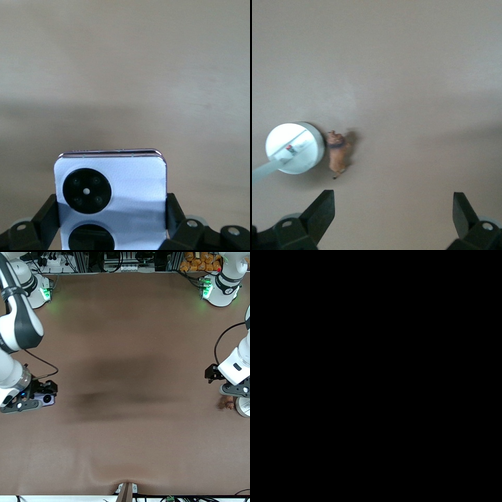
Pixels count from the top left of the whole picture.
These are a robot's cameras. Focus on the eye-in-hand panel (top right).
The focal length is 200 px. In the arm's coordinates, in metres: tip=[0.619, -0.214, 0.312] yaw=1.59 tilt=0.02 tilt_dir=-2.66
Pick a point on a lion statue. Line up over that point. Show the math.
Lion statue: pixel (337, 154)
Going straight down, the gripper lands at: (404, 144)
Offset right in the image ≈ -0.139 m
Offset up in the image ≈ -0.010 m
Image right, in the arm's axes = (cos(yaw), sin(yaw)) = (cos(1.59), sin(1.59)) = (-0.019, 1.000)
Image up, in the arm's axes = (-sin(yaw), cos(yaw)) = (-1.000, -0.019)
Move = offset right * image right + offset up * image up = -0.139 * (-0.019, 1.000) + (-0.010) * (-1.000, -0.019) = (0.013, -0.139) m
Goal = tip + move = (0.619, -0.214) + (0.013, -0.139) = (0.632, -0.353) m
Distance to move = sqrt(0.013^2 + (-0.139)^2) = 0.140 m
Lined up before moving (within 0.02 m)? 0.140 >= 0.02, so no
